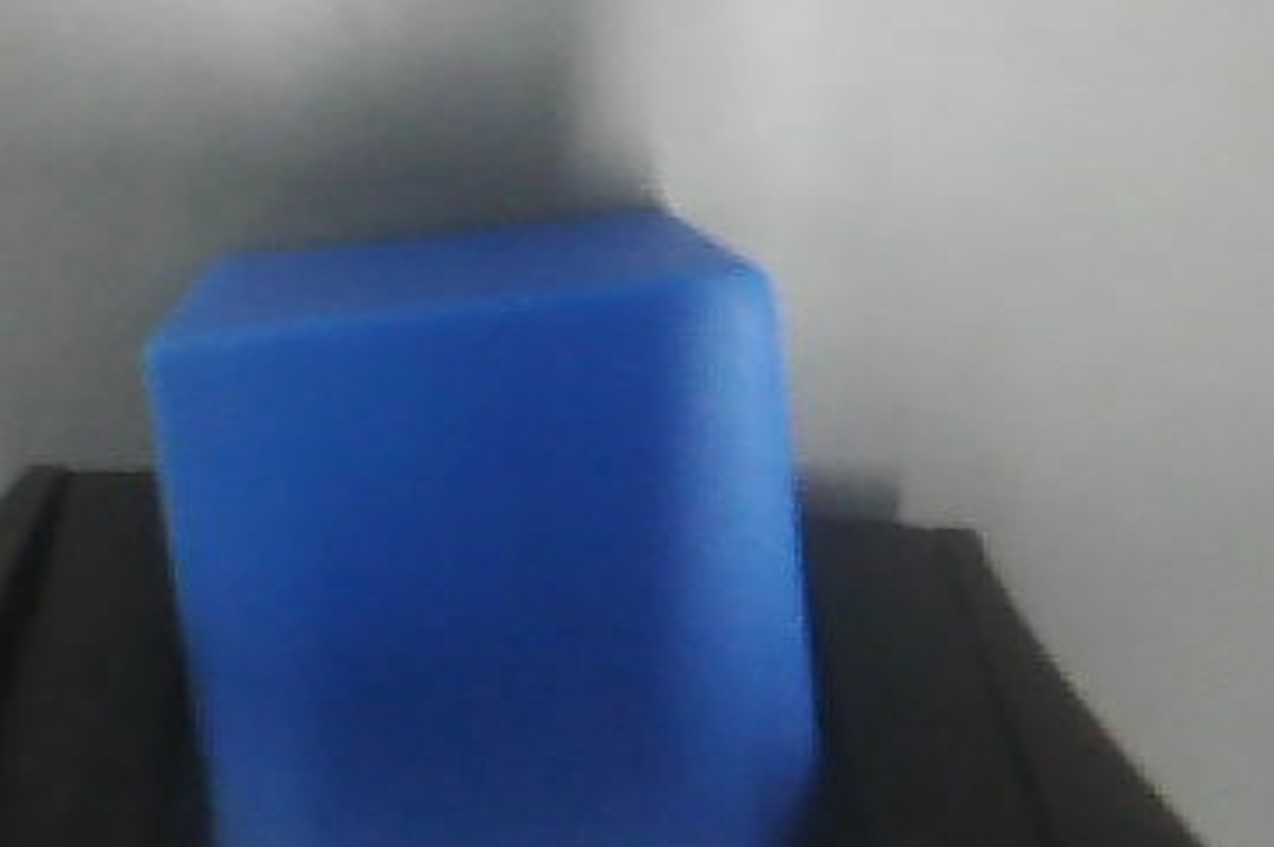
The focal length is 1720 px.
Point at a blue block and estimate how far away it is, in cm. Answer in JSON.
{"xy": [481, 484], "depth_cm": 9.4}
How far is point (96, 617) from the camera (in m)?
0.10
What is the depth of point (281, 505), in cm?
9.4
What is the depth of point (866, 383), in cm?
14.1
